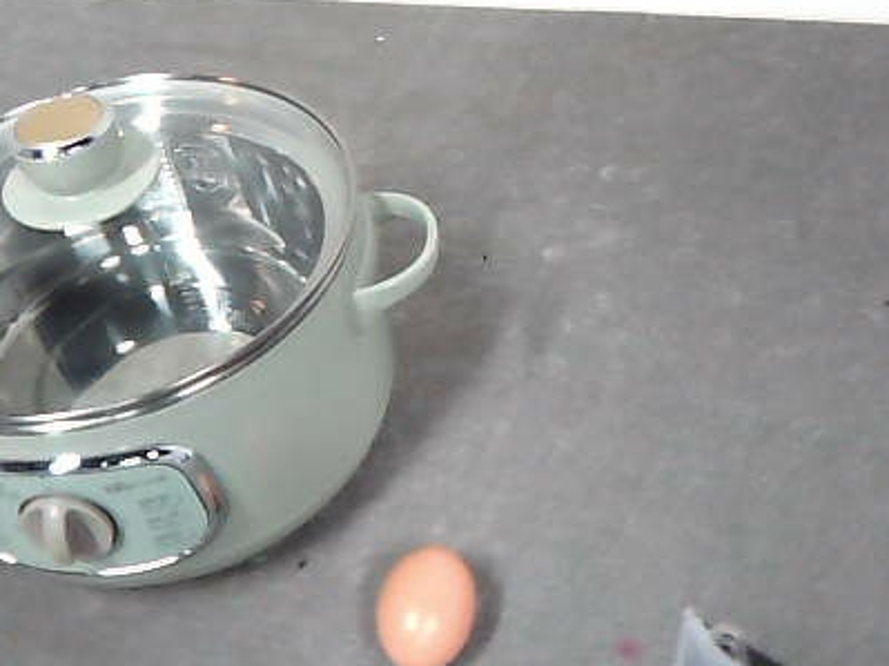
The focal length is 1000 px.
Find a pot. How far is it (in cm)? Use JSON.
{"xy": [112, 317], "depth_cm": 55.1}
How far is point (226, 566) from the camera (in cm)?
47.1
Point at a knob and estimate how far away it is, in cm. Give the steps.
Position in the image: (67, 529)
Endpoints: (23, 530), (114, 530)
Apparent size = 114 - 23 = 91 px
Actual size ≈ 3.8 cm
Distance = focal length × actual size / apparent size = 1000 × 3.8 / 91 = 41.8 cm
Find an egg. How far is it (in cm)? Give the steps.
Position in the image: (424, 613)
Endpoints: (377, 609), (475, 609)
Apparent size = 475 - 377 = 98 px
Actual size ≈ 4.2 cm
Distance = focal length × actual size / apparent size = 1000 × 4.2 / 98 = 42.9 cm
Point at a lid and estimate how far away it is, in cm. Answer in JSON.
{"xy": [123, 239], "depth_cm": 52.9}
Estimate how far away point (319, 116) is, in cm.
47.1
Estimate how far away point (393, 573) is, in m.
0.444
